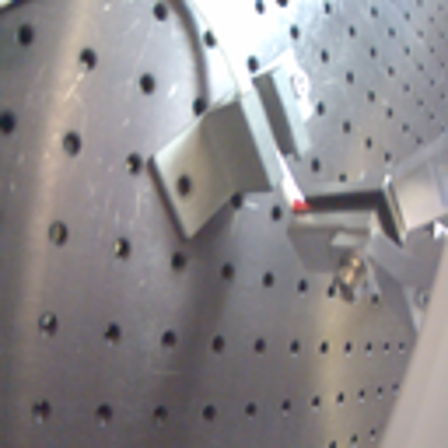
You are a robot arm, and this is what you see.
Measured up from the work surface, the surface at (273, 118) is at 0.019m.
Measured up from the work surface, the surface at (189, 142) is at 0.000m.
